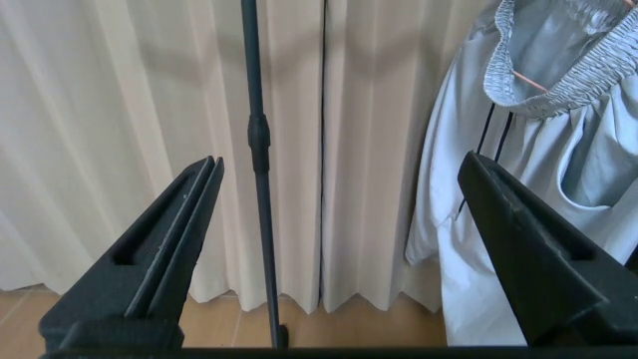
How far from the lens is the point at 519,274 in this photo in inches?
4.15

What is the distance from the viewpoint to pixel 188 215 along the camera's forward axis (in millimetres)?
110

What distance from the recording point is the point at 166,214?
107mm

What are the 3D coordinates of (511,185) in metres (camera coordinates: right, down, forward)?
(0.072, 0.003, 0.116)

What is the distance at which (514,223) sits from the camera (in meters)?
0.105

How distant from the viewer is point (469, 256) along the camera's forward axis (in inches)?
23.47

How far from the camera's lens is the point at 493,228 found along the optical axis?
11.7 centimetres

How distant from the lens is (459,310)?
622 millimetres

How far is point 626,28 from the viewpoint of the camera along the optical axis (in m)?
0.294

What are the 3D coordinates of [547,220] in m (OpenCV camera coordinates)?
(0.076, 0.014, 0.103)

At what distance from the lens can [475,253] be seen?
1.890 feet
